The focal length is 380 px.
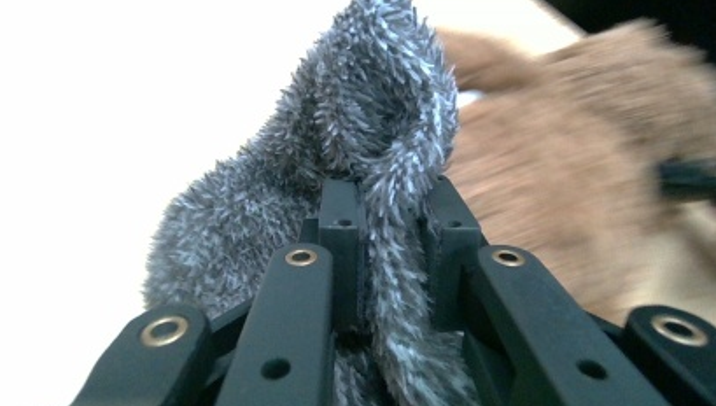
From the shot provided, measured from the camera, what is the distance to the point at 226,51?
31.1 centimetres

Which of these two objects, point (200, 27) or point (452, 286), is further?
point (200, 27)

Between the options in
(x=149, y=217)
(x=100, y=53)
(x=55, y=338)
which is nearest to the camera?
(x=55, y=338)

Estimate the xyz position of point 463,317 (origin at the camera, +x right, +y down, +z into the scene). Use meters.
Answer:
(0.022, 0.024, 0.080)

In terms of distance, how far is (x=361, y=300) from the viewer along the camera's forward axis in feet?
0.283

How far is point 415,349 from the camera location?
7.6cm

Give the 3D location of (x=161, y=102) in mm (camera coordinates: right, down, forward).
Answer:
(-138, -71, 267)

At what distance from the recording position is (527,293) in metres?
0.063

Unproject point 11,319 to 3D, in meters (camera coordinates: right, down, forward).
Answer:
(-0.161, 0.054, 0.176)

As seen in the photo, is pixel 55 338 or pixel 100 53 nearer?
pixel 55 338

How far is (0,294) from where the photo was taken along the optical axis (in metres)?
0.181

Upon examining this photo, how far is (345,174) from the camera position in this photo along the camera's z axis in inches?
4.21

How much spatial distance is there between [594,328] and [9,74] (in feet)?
1.145

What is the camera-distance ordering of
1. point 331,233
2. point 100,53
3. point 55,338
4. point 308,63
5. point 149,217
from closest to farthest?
1. point 331,233
2. point 308,63
3. point 55,338
4. point 149,217
5. point 100,53

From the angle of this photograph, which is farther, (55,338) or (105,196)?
(105,196)

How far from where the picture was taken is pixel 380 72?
0.340ft

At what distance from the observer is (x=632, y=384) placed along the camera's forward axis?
46 mm

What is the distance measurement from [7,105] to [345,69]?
0.840ft

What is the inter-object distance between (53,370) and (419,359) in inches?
7.12

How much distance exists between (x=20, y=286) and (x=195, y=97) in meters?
0.156

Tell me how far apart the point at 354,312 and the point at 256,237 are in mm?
56

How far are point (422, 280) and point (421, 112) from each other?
1.68 inches

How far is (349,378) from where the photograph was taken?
8.4cm
